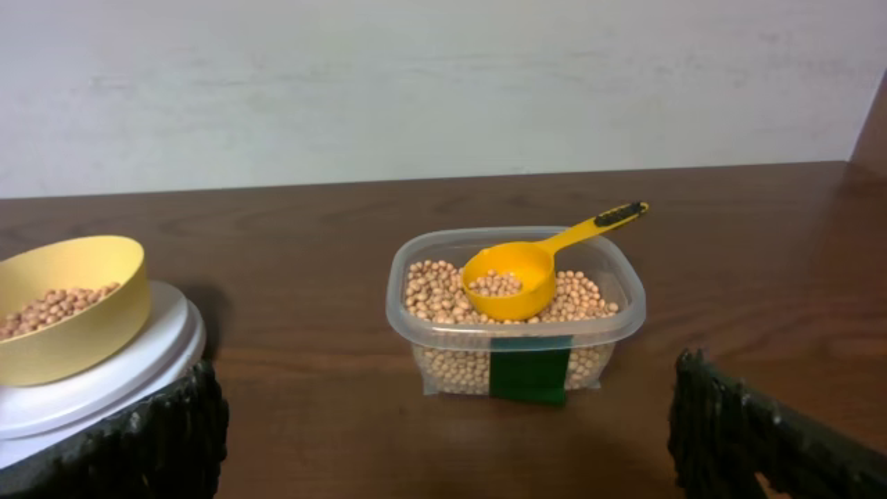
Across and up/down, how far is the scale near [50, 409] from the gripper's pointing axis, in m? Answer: left: 0.230 m, down: 0.125 m
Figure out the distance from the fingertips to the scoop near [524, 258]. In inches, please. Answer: 8.8 in
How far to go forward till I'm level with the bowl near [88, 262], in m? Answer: 0.223 m
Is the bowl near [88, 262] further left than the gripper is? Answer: yep
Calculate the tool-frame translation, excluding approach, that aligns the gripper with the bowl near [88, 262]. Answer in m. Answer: left: 0.264 m, down: 0.077 m
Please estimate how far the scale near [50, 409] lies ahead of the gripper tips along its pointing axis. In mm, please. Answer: 126 mm
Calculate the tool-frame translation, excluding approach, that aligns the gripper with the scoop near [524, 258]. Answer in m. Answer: right: 0.057 m, down: 0.065 m
